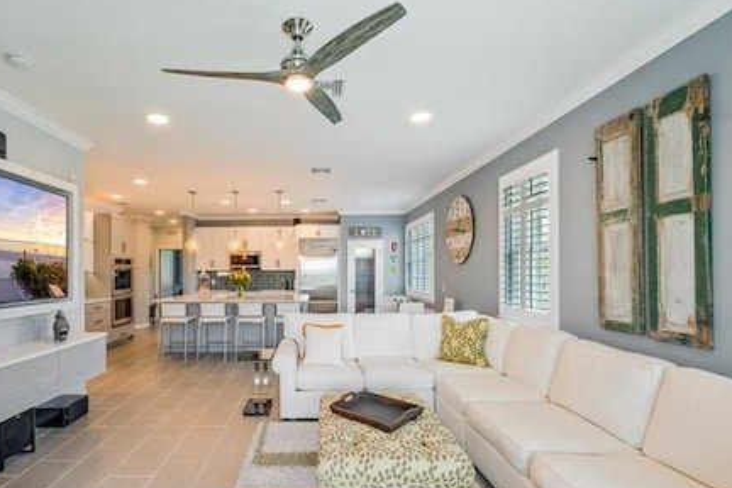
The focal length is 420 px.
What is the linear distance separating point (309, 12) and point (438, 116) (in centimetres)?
189

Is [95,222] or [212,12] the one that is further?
[95,222]

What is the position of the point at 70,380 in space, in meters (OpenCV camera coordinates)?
(-2.37, 1.09, 2.95)

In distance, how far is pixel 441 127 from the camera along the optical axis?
4.16 meters

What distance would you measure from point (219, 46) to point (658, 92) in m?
2.58

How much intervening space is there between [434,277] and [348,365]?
3.67m

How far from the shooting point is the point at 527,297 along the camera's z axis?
422 centimetres

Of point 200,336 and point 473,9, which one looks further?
point 200,336

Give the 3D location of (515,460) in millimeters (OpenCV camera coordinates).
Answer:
(760, 1138, 2237)

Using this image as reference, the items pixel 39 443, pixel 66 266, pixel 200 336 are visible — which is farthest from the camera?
pixel 200 336

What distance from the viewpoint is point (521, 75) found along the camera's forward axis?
312 cm

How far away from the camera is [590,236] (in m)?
3.36

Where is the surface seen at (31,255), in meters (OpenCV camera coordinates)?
(-2.66, 0.09, 2.94)

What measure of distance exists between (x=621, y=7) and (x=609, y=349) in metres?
1.85

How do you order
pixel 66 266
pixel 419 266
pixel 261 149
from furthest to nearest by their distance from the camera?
pixel 419 266 → pixel 261 149 → pixel 66 266

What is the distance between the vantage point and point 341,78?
116 inches

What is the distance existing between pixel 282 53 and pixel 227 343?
17.6ft

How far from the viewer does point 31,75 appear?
2588mm

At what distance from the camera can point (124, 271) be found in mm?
7790

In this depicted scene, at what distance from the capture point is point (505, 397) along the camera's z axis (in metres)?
2.98

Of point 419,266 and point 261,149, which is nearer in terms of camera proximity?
point 261,149

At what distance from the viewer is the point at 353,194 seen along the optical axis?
7.39 meters

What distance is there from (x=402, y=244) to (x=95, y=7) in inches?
316
